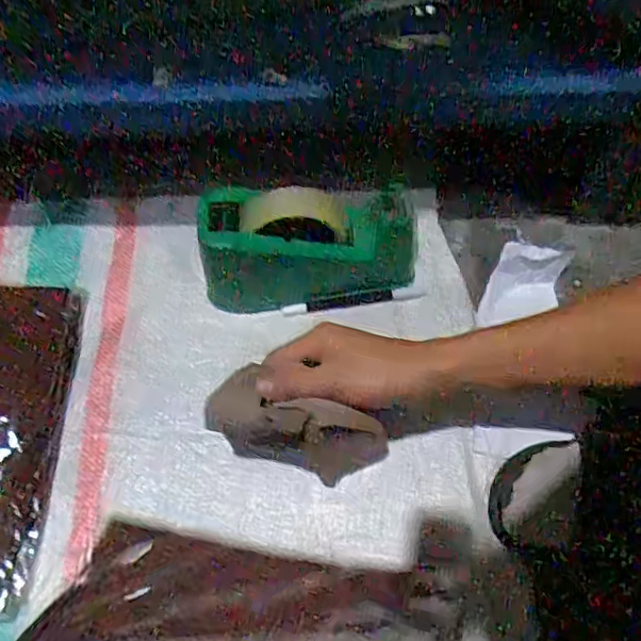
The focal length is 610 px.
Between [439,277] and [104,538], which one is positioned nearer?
[104,538]

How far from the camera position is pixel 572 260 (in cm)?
56.9

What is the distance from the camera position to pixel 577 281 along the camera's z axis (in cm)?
58.3

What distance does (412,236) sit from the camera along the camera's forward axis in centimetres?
55.4

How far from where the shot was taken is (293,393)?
1.466 feet

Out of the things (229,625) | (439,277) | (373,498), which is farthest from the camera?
(439,277)

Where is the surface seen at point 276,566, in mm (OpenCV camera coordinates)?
(-35, 193, 476)

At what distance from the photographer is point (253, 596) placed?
1.530 ft

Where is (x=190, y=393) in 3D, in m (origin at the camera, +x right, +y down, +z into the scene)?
(-0.118, 0.066, 0.549)

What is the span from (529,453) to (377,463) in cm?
12.8

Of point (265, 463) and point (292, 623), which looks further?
point (265, 463)

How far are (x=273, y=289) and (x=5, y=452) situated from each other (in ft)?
0.857

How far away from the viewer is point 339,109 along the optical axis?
17.81 inches

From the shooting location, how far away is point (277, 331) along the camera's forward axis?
577 millimetres

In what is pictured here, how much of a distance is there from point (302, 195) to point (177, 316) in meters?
0.170

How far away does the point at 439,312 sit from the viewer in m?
0.581

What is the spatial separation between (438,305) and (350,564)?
245 millimetres

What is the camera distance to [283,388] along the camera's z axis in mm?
446

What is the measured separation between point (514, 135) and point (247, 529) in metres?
0.367

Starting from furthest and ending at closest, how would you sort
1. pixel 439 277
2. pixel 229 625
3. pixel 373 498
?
pixel 439 277 → pixel 373 498 → pixel 229 625

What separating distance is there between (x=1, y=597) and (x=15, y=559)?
0.028m

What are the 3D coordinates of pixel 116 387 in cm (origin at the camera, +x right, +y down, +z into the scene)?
(-18.3, 6.0, 54.7)
